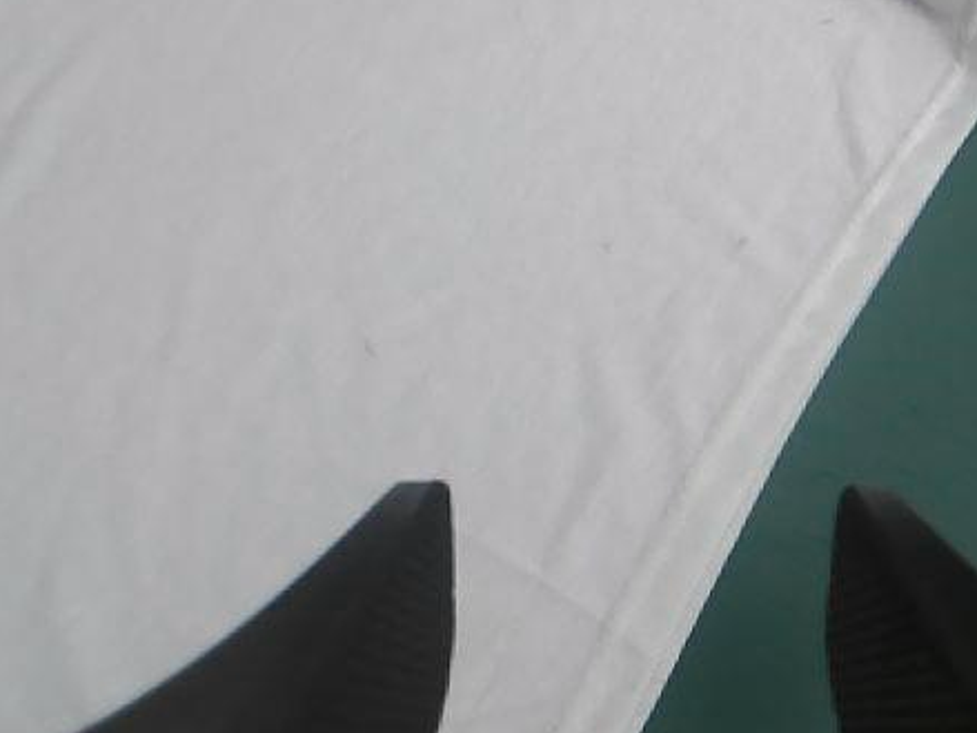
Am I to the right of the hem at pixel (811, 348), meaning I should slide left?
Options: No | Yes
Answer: No
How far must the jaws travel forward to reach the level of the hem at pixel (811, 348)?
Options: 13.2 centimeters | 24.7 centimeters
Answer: 24.7 centimeters
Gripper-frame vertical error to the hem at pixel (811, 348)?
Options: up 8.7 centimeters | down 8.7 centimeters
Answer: down 8.7 centimeters
